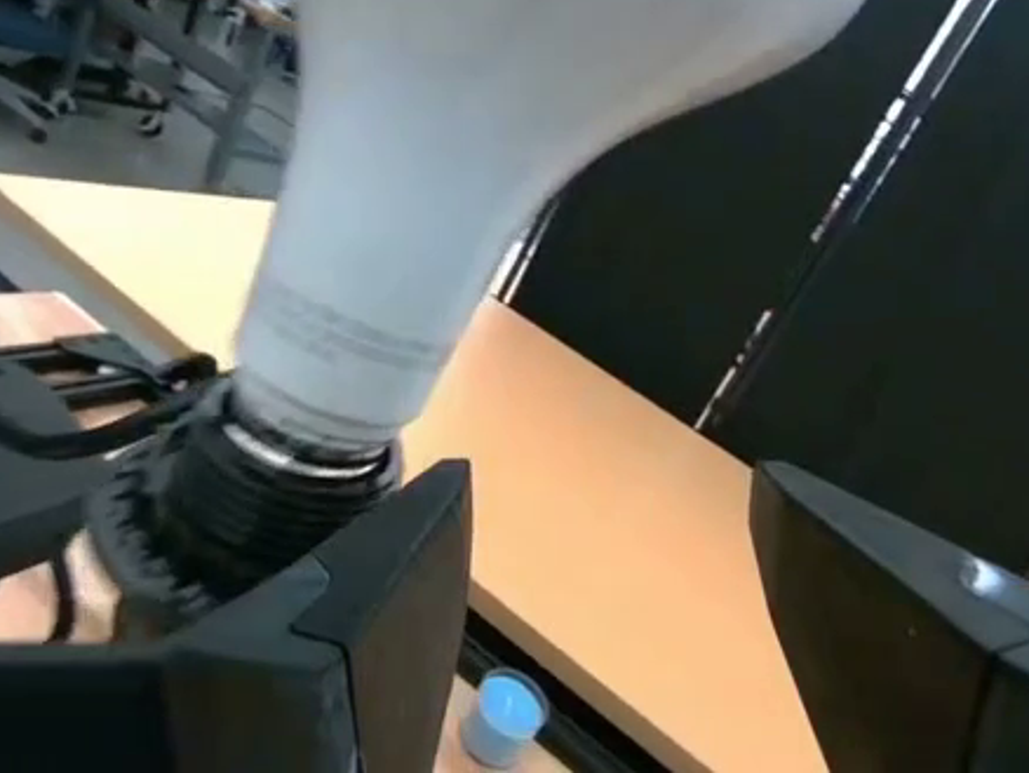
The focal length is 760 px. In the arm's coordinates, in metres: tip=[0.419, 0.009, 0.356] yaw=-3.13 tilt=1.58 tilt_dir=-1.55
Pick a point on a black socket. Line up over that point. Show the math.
Black socket: at (231, 503)
Spot straight below the gripper: below the image
Error right in the image: about -0.050 m
Error up in the image: about -0.001 m
Image right, in the arm's axes = (cos(yaw), sin(yaw)) = (cos(-3.13), sin(-3.13)) = (-1.000, -0.012)
Image up, in the arm's axes = (-sin(yaw), cos(yaw)) = (0.012, -1.000)
Move = error right * image right + error up * image up = -0.050 * (-1.000, -0.012) + (-0.001) * (0.012, -1.000) = (0.050, 0.002) m
Target = tip + move = (0.419, 0.009) + (0.050, 0.002) = (0.469, 0.011) m
Length of the move = sqrt(0.050^2 + 0.002^2) = 0.050 m
Already lined up (within 0.02 m)? 0.050 >= 0.02, so no
